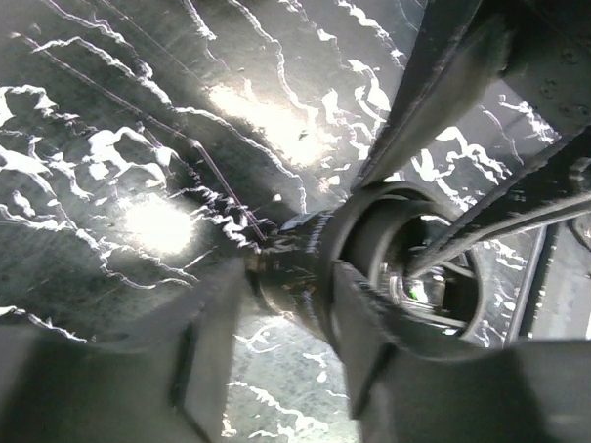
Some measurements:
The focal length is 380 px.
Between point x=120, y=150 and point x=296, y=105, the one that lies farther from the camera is point x=296, y=105.
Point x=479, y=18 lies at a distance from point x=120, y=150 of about 17.0 cm.
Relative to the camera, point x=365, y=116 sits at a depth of 28.8 cm.
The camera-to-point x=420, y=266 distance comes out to 15.0 cm.
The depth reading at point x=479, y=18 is 10.6 cm.
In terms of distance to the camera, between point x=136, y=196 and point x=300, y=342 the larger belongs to point x=300, y=342.
